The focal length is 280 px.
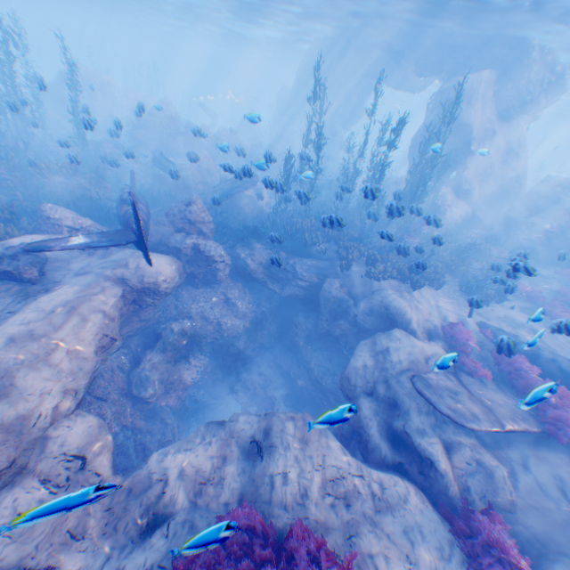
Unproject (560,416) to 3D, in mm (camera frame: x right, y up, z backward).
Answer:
(7303, -3480, -7551)

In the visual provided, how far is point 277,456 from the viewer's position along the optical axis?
258 inches

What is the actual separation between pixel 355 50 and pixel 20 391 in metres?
33.0

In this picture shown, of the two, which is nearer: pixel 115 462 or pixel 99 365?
pixel 99 365

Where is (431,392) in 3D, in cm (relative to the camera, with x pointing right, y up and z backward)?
(363, -266, -705)

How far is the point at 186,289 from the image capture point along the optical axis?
12.1 meters

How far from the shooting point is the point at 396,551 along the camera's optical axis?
5.35m

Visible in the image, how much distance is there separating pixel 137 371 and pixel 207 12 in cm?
3716

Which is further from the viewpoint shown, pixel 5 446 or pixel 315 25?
pixel 315 25

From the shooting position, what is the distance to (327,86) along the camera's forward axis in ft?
96.4

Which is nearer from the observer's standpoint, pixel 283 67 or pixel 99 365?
pixel 99 365

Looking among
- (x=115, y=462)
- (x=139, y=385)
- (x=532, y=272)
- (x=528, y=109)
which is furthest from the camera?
(x=528, y=109)

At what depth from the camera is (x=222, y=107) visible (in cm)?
5741

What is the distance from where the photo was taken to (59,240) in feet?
25.2

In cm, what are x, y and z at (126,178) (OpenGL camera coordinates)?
(-1146, 771, -2066)

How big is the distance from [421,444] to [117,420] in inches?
341

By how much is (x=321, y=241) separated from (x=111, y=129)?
487 inches

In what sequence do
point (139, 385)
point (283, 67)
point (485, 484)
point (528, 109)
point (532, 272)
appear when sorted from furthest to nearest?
point (283, 67)
point (528, 109)
point (139, 385)
point (532, 272)
point (485, 484)

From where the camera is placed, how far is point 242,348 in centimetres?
1395

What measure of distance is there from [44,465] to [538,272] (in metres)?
22.9

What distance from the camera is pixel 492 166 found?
2145 cm

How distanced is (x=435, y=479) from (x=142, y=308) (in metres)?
10.0

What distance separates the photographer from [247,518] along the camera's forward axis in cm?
521
